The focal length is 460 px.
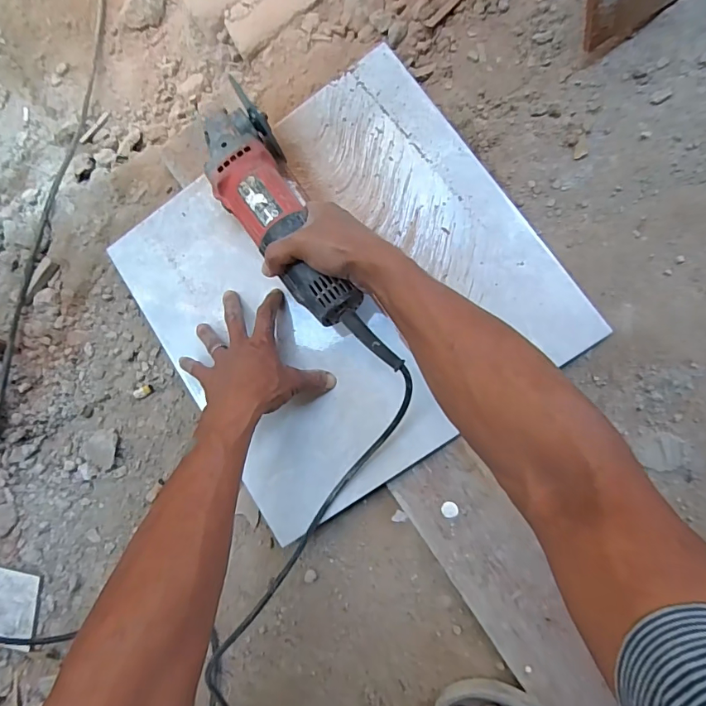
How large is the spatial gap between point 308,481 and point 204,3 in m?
0.65

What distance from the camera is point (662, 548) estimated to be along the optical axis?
212 millimetres

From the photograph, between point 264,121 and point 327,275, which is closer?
point 327,275

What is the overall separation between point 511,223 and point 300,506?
14.49 inches

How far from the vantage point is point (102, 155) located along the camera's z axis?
0.68 metres

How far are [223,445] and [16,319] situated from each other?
16.23 inches

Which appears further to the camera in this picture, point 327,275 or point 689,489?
point 689,489

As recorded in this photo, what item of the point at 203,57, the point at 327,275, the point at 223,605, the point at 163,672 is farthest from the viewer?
the point at 203,57

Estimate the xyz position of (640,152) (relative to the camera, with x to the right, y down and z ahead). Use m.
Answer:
(0.292, -0.204, 0.476)

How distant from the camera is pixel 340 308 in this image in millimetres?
424

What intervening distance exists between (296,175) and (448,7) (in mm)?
257

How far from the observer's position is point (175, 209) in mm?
531

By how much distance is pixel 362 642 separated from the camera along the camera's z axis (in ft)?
1.64

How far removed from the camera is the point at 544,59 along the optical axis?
0.50m

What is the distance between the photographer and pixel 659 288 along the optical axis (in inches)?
18.35

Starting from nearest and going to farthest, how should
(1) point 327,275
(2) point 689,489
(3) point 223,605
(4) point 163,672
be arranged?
(4) point 163,672
(1) point 327,275
(2) point 689,489
(3) point 223,605

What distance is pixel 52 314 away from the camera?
0.57 metres

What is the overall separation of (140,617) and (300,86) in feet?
1.86

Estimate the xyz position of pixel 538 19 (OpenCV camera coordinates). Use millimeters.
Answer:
(198, -357, 495)

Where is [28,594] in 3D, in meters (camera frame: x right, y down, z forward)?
(-0.390, 0.290, 0.548)

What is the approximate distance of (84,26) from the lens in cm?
74.7

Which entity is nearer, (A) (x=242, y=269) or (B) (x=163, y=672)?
(B) (x=163, y=672)

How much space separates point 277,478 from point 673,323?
1.410 ft
